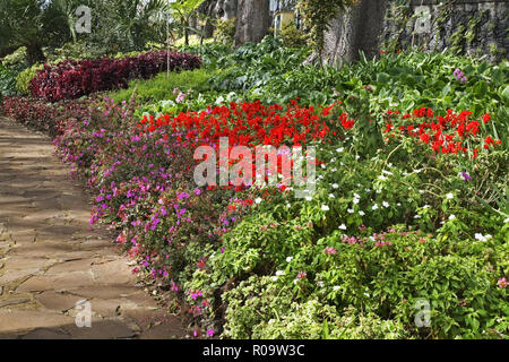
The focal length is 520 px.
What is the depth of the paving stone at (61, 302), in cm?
332.2
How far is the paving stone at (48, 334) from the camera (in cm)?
289.6
